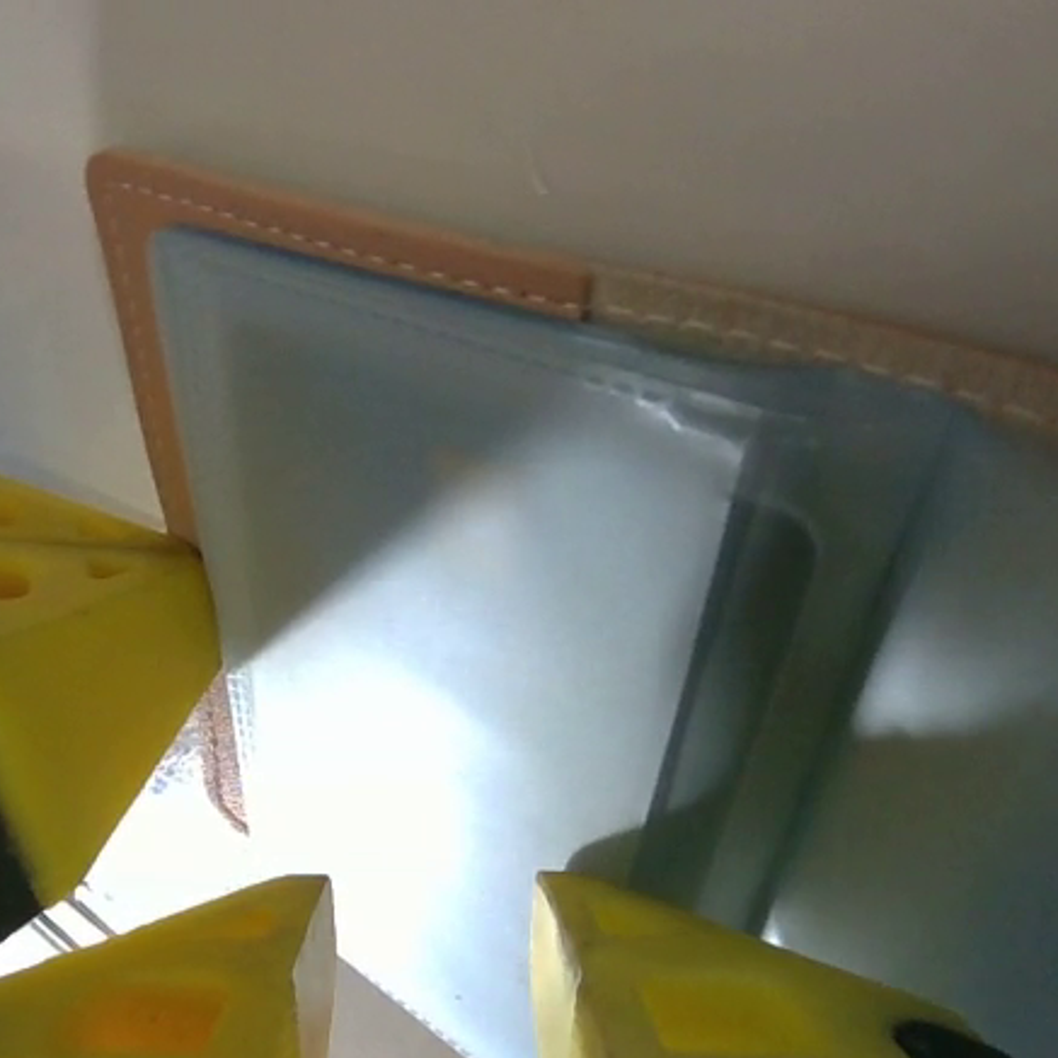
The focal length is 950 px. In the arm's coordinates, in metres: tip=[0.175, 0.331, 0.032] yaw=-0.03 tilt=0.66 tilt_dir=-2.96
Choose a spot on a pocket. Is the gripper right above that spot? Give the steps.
Pocket: pixel (451, 630)
Going straight down, the gripper lands at: (514, 832)
Offset right in the image ≈ -0.010 m
Offset up in the image ≈ 0.023 m
Image right, in the arm's axes = (cos(yaw), sin(yaw)) = (cos(-0.03), sin(-0.03)) = (1.000, -0.030)
Image up, in the arm's axes = (-sin(yaw), cos(yaw)) = (0.030, 1.000)
Move = offset right * image right + offset up * image up = -0.010 * (1.000, -0.030) + 0.023 * (0.030, 1.000) = (-0.009, 0.023) m
New position = tip + move = (0.175, 0.331) + (-0.009, 0.023) = (0.166, 0.354) m
Distance to move = sqrt((-0.009)^2 + 0.023^2) = 0.025 m
Lined up (within 0.02 m)? 0.025 >= 0.02, so no
